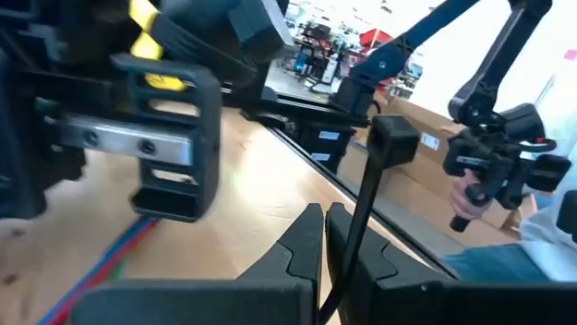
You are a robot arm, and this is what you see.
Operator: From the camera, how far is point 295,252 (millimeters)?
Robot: About 67 mm.
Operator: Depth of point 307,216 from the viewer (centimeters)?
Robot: About 9.0 cm.
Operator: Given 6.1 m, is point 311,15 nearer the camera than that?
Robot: Yes
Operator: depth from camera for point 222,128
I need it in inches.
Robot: Its depth is about 13.0 in.
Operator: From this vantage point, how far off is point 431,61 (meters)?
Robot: That's 3.179 m.
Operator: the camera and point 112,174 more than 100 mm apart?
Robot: Yes
